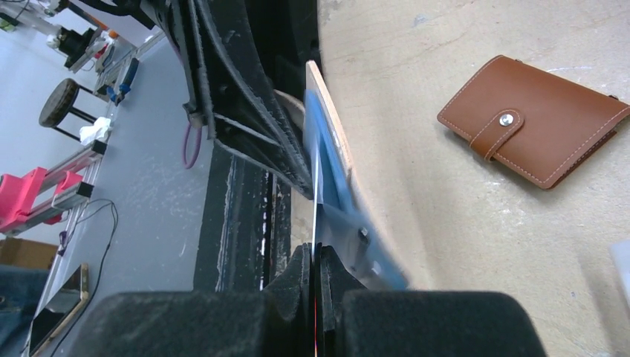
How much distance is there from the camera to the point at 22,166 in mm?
2182

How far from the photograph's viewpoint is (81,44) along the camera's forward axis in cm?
144.8

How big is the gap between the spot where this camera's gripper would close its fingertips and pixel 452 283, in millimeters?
144

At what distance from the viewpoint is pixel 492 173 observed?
9.95 inches

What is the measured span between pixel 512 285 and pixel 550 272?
2.5 centimetres

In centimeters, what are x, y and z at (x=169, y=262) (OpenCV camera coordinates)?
(-20.7, 10.8, 43.8)

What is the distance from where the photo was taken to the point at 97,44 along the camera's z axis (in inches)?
53.65

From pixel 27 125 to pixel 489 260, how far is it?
3006mm

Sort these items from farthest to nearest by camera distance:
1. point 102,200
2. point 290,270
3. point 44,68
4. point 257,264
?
point 44,68 > point 102,200 > point 257,264 > point 290,270

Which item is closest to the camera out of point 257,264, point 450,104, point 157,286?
point 450,104

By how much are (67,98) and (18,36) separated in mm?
862

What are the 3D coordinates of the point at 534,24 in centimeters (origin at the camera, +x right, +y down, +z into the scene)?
(18.7, -13.8, 27.8)

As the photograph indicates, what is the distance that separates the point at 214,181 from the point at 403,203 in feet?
0.903

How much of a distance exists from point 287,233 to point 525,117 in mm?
242

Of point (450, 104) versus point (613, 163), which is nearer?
point (613, 163)

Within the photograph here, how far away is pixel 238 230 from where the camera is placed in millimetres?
387

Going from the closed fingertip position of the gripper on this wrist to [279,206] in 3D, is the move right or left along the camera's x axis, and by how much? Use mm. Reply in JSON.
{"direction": "left", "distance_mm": 46}

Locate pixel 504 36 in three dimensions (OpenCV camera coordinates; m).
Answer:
(0.167, -0.133, 0.290)

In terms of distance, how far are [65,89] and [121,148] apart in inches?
72.44

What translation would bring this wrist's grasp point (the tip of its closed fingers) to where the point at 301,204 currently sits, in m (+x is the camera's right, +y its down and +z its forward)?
(-0.020, -0.002, 0.207)

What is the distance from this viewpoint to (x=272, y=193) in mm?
389

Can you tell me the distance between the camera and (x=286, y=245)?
345 millimetres

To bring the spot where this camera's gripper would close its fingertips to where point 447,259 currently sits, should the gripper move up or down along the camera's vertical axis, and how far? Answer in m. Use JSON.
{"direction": "down", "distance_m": 0.033}

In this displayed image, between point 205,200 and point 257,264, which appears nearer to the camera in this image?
point 257,264

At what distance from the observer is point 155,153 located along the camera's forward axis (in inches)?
23.11

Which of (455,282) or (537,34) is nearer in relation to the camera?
(455,282)

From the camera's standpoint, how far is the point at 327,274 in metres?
0.100
